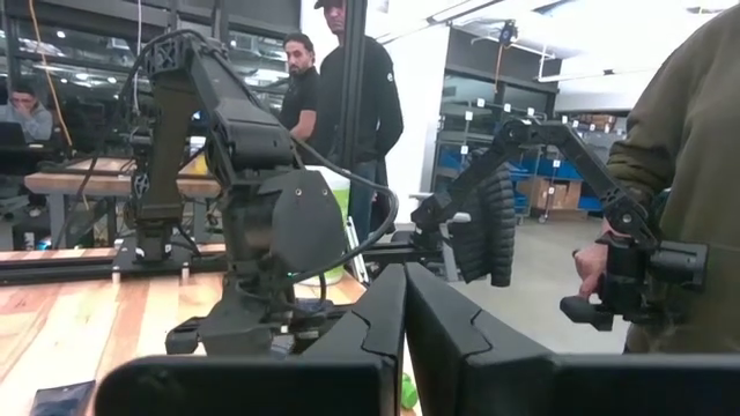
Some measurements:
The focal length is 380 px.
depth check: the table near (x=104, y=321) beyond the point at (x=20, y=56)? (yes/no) no
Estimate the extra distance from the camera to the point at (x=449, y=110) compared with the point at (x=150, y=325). 3.52 metres
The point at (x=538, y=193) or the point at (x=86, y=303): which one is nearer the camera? the point at (x=86, y=303)
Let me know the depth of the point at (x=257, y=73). 3.85 metres
